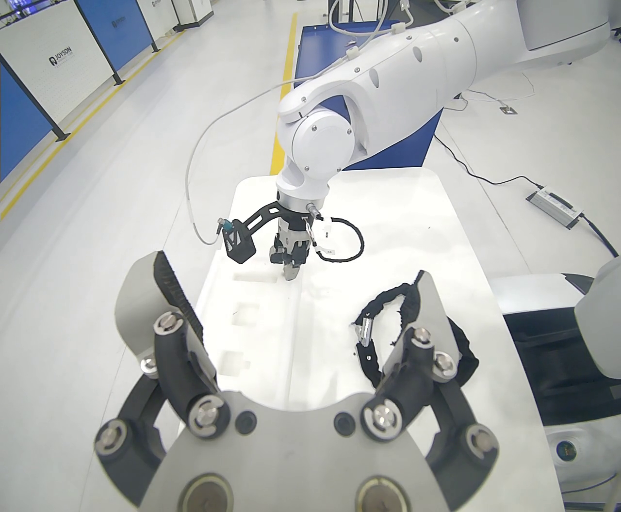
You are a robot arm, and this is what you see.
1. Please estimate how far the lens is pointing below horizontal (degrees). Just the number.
55
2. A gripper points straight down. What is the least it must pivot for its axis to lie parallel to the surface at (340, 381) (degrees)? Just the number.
90
